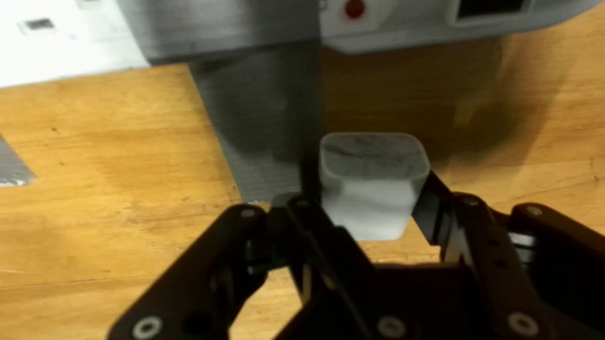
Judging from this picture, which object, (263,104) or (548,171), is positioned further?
(548,171)

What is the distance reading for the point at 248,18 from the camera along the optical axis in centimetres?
8.0

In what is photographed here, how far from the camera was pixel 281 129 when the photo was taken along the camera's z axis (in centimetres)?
14.8

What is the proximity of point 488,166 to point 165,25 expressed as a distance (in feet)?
0.498

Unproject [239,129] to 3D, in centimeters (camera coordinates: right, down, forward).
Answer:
(-2.8, -1.8, 14.8)

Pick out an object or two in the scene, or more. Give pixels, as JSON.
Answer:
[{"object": "black rectangle", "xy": [491, 7]}]

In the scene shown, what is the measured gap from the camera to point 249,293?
0.115 metres

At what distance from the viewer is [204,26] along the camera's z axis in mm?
83

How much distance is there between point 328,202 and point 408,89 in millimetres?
55

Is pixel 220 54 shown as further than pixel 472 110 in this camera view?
No

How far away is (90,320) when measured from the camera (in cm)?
28.3

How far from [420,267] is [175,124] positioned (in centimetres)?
10.9

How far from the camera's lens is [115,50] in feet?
0.294

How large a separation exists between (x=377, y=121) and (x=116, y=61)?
98 mm

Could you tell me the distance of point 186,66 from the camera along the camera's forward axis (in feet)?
0.417

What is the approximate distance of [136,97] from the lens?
0.136 meters

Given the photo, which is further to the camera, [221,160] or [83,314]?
[83,314]

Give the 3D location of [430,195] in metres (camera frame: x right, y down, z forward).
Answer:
(0.051, 0.009, 0.140)
